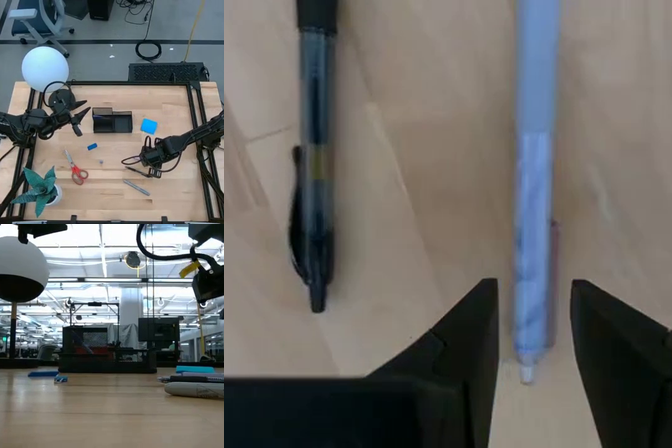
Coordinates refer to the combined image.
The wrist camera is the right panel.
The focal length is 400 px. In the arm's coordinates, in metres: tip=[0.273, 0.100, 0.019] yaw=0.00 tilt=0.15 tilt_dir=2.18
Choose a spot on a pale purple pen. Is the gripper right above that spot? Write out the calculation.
Pale purple pen: at (532, 249)
Where the gripper would land: (532, 271)
Error right in the picture ≈ 0.000 m
Error up in the picture ≈ 0.007 m
Picture right, in the arm's axes = (cos(yaw), sin(yaw)) = (cos(0.00), sin(0.00)) = (1.000, 0.000)
Picture up, in the arm's axes = (-sin(yaw), cos(yaw)) = (0.000, 1.000)
Move = error right × picture right + error up × picture up = 0.000 × (1.000, 0.000) + 0.007 × (0.000, 1.000) = (0.000, 0.007) m
Target = tip + move = (0.273, 0.100) + (0.000, 0.007) = (0.273, 0.107) m
Length of the move = √(0.000² + 0.007²) = 0.007 m
Lined up (within 0.02 m)? 0.007 < 0.02, so yes
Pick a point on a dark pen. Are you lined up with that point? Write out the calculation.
Dark pen: at (312, 187)
Where the gripper would land: (532, 271)
Error right in the picture ≈ -0.069 m
Error up in the picture ≈ 0.026 m
Picture right, in the arm's axes = (cos(yaw), sin(yaw)) = (cos(0.00), sin(0.00)) = (1.000, 0.000)
Picture up, in the arm's axes = (-sin(yaw), cos(yaw)) = (0.000, 1.000)
Move = error right × picture right + error up × picture up = -0.069 × (1.000, 0.000) + 0.026 × (0.000, 1.000) = (-0.069, 0.026) m
Target = tip + move = (0.273, 0.100) + (-0.069, 0.026) = (0.204, 0.126) m
Length of the move = √((-0.069)² + 0.026²) = 0.074 m
Lined up (within 0.02 m)? 0.074 ≥ 0.02, so no
